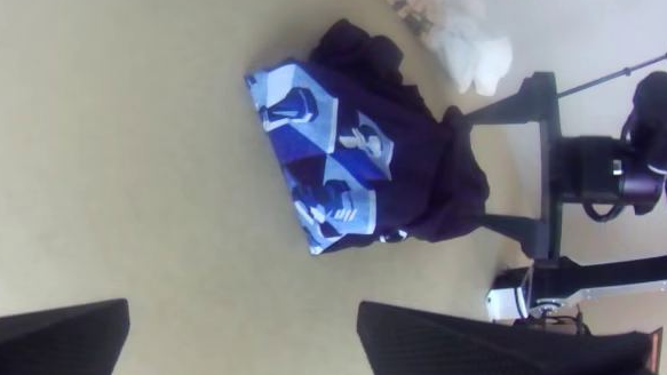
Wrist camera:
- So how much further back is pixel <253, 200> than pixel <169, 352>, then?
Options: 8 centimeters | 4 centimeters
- 8 centimeters
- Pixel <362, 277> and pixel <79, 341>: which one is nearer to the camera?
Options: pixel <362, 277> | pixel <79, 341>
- pixel <79, 341>
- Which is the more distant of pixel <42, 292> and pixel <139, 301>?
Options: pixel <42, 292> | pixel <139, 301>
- pixel <139, 301>
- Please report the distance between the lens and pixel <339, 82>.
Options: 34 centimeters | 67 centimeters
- 34 centimeters
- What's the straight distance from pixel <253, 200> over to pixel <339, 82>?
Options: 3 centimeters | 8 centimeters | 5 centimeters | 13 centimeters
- 13 centimeters
